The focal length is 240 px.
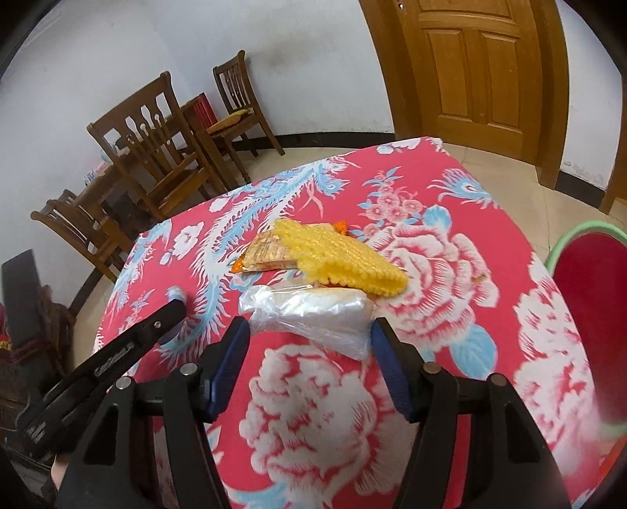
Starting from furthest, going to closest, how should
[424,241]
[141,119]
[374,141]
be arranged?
[374,141] → [141,119] → [424,241]

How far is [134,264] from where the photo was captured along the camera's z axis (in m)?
0.344

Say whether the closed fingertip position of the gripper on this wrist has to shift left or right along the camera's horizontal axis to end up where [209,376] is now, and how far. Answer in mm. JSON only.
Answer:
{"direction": "left", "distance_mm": 37}

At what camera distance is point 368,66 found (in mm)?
953

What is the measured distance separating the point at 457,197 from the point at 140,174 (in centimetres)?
115.2

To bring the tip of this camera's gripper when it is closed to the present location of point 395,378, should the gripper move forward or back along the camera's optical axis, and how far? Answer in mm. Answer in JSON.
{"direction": "back", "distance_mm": 49}

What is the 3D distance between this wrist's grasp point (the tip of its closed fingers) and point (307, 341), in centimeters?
4.5

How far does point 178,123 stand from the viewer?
2.766ft

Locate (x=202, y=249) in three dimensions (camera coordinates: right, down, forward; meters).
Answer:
(-0.141, -0.012, 0.289)

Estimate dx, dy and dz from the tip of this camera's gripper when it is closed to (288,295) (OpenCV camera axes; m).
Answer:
(-0.013, -0.018, -0.007)

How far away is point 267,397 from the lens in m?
0.148

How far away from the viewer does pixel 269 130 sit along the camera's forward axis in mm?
1616

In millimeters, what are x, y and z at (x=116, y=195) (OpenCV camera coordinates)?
(-1799, -595, 1625)

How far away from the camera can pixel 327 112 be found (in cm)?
136.0

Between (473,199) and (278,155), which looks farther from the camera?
(278,155)

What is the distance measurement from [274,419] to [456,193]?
0.262m

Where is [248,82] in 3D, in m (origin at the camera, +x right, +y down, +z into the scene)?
(-0.444, -1.243, 1.316)

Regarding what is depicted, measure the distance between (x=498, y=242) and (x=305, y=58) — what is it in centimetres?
153.6

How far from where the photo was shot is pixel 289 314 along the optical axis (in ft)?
0.387

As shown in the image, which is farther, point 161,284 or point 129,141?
point 129,141

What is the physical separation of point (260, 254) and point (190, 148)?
41.39 inches

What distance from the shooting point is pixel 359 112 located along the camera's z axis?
1247 millimetres

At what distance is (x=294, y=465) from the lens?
11.0cm

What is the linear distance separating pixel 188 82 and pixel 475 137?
241.4 centimetres

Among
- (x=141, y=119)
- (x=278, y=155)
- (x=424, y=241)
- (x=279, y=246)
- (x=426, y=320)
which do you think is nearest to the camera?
(x=426, y=320)

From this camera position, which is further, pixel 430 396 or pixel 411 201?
pixel 411 201

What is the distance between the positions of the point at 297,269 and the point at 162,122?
3.374 ft
